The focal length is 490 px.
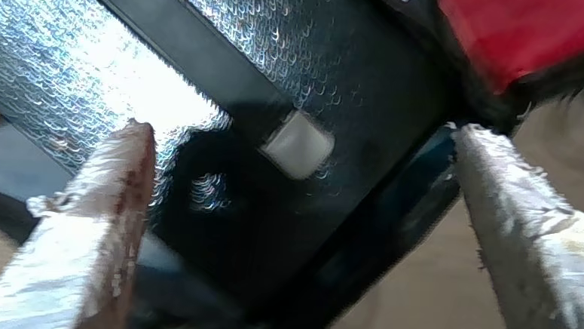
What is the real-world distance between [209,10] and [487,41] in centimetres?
13.3

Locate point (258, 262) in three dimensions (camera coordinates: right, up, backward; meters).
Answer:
(-0.018, -0.050, -0.246)

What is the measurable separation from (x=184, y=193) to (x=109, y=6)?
0.311ft

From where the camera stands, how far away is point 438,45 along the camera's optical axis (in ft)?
0.79

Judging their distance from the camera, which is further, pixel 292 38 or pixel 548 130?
pixel 548 130

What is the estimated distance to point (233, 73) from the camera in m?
0.23

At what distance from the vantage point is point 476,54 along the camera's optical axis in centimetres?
23.8

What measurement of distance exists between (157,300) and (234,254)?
4.5cm

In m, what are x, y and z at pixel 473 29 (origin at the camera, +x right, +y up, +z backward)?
(0.086, 0.064, -0.233)

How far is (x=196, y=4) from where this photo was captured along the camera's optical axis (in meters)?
0.23

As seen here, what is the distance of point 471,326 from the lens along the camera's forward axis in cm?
45.4

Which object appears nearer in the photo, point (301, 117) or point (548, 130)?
point (301, 117)

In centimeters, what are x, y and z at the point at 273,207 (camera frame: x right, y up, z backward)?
(-0.9, -2.2, -24.4)

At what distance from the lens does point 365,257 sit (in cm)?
24.4

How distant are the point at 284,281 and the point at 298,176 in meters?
0.06

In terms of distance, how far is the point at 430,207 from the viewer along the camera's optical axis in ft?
0.79

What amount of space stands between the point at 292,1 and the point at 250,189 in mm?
95

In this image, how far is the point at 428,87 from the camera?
25.2cm

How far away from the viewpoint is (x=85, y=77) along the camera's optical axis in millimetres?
221

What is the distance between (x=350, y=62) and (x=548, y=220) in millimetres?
161

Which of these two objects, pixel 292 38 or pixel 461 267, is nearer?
pixel 292 38
